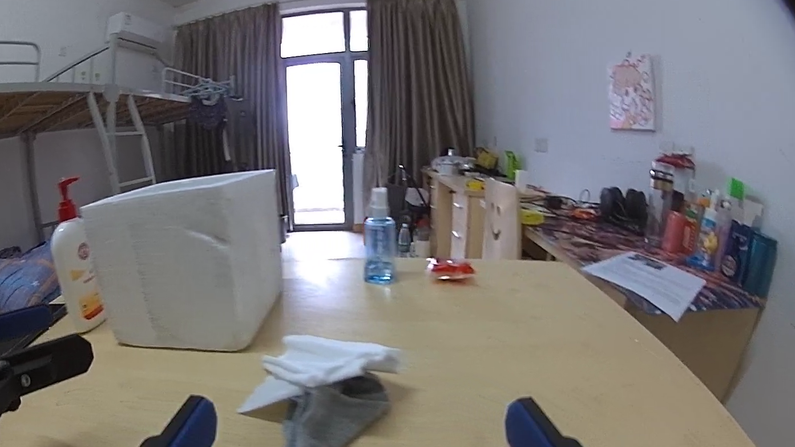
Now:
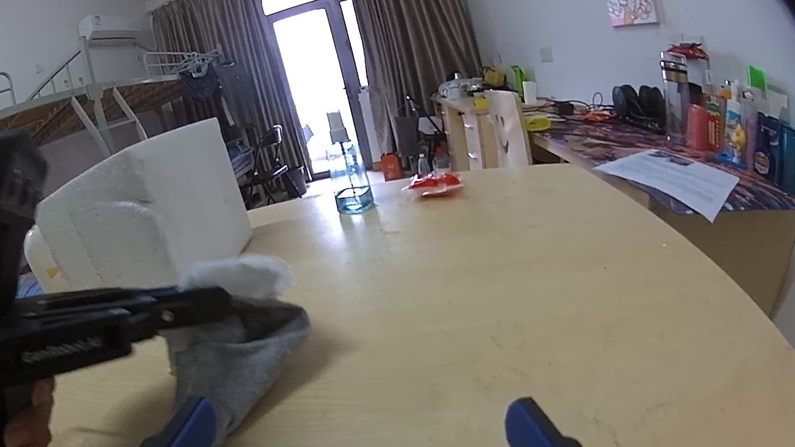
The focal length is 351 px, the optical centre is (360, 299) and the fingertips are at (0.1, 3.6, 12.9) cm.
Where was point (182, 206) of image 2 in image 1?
[248, 250]
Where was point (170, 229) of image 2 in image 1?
[238, 271]
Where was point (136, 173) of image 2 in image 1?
[222, 211]
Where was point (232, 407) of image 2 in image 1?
[331, 445]
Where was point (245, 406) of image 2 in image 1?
[339, 445]
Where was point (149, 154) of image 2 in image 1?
[236, 196]
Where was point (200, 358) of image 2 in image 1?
[314, 404]
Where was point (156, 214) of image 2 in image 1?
[231, 255]
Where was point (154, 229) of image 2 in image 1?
[225, 267]
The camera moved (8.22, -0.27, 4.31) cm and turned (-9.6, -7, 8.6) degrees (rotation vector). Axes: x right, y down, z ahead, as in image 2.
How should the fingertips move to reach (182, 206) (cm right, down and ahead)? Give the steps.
In image 1: (248, 250)
Lens distortion: too large to triangulate
Depth by eye ≈ 28.1 cm
Right of the camera ≈ -16.1 cm
Down from the camera ≈ -8.4 cm
From the fingertips = (right, down, depth) − fingertips = (-16.1, -8.4, 28.1) − (0.1, 3.6, 12.9) = (-16.2, -12.0, 15.2) cm
Between the fingers? no
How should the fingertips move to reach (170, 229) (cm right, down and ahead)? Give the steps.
In image 1: (238, 271)
Lens distortion: too large to triangulate
Depth by eye ≈ 26.3 cm
Right of the camera ≈ -16.1 cm
Down from the camera ≈ -5.9 cm
From the fingertips = (right, down, depth) − fingertips = (-16.1, -5.9, 26.3) − (0.1, 3.6, 12.9) = (-16.2, -9.5, 13.4) cm
Between the fingers? no
